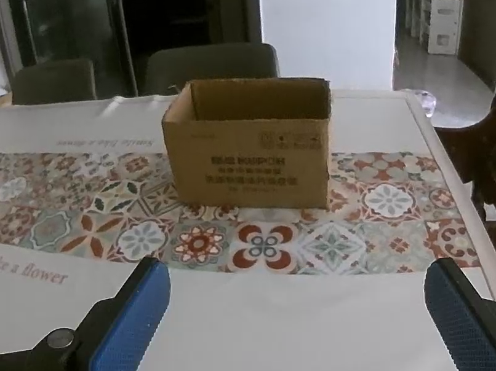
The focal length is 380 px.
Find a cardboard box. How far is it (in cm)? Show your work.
Pixel: (242, 140)
Edges: (165, 143), (328, 143)
Apparent size = 328 - 165 = 163 px
True size ≈ 22.1 cm
Depth = focal length × true size / apparent size = 380 × 22.1 / 163 = 51.5 cm
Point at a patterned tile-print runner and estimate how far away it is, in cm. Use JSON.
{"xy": [392, 215], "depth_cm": 53.3}
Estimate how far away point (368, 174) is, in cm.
62.4
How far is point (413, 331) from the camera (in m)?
0.368
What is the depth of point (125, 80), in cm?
184.2
